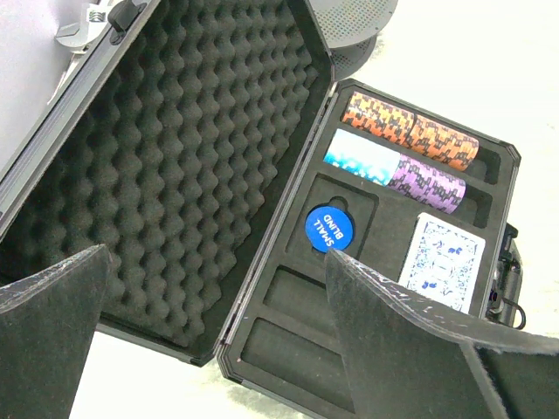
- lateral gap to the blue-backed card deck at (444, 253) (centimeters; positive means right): 20.5
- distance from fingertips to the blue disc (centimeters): 25.5
